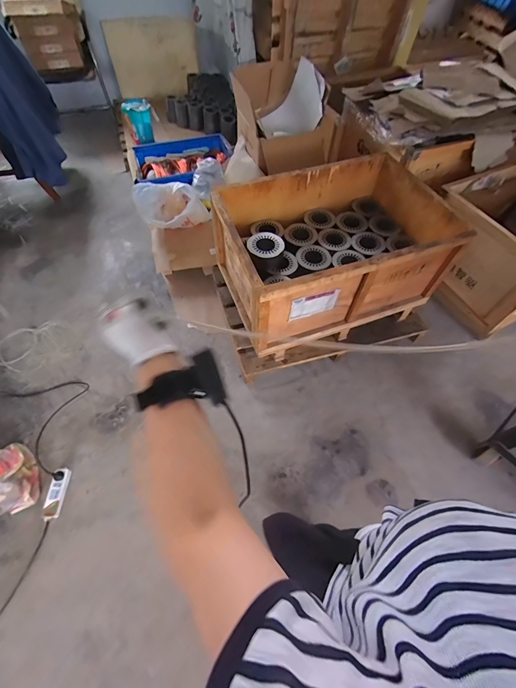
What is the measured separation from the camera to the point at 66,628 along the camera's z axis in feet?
3.60

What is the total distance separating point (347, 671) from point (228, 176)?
2.39m

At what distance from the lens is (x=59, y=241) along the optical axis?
2.06 m

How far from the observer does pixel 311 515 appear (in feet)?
4.27

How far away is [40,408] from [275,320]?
1195 millimetres

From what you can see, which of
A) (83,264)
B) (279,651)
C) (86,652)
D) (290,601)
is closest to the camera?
(279,651)

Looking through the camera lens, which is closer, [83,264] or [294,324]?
[294,324]

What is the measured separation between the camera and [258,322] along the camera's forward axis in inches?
46.78

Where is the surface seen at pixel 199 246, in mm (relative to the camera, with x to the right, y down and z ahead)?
(-356, -589, 1912)

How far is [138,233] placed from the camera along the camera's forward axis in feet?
7.90

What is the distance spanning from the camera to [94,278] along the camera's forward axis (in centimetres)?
208.5

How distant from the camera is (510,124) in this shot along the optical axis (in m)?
2.05

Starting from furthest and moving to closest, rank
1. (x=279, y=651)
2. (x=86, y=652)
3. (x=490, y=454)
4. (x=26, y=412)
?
(x=26, y=412) > (x=490, y=454) > (x=86, y=652) > (x=279, y=651)

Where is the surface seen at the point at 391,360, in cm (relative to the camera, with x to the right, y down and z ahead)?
(76.2, 9.6, 180.3)

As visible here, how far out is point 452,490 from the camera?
4.587ft

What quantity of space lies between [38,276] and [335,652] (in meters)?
2.32

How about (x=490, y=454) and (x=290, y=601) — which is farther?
(x=490, y=454)

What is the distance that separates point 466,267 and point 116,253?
7.118 ft

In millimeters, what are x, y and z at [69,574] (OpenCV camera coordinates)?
(-687, 842, 1151)

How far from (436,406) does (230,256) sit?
4.282ft

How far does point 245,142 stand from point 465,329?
5.716ft

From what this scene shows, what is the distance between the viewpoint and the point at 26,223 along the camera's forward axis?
213.4cm

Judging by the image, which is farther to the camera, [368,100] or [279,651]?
[368,100]
